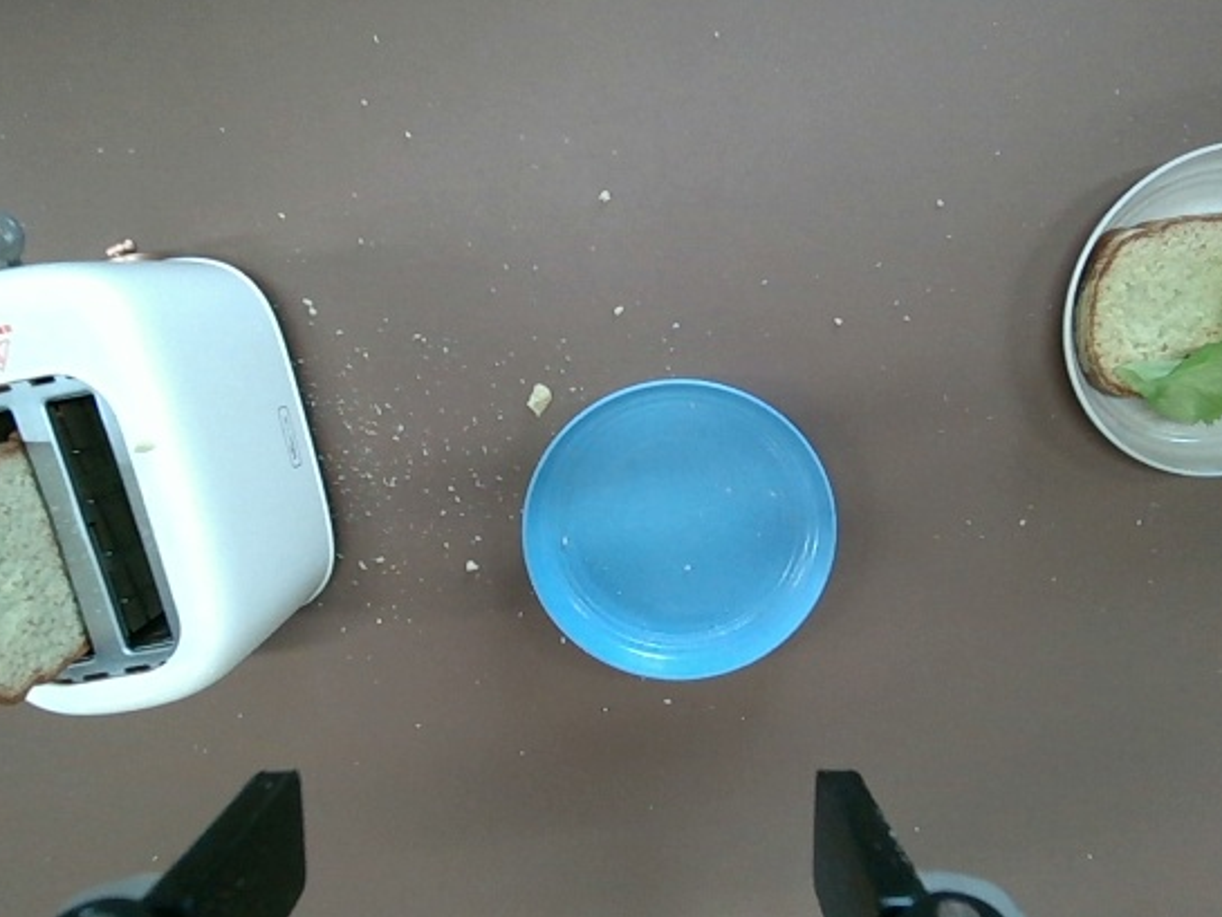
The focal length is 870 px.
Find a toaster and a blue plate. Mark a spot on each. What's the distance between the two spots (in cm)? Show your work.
Toaster: at (140, 373), depth: about 39.7 cm
Blue plate: at (678, 539), depth: about 56.6 cm
Gap across the image: about 27.5 cm
Depth gap = 56.6 - 39.7 = 16.9 cm
Straight-line distance = sqrt(gap across the image^2 + depth gap^2) = sqrt(27.5^2 + 16.9^2) = 32.3 cm
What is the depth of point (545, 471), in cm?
54.3
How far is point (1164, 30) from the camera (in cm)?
50.0
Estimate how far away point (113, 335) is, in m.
0.392
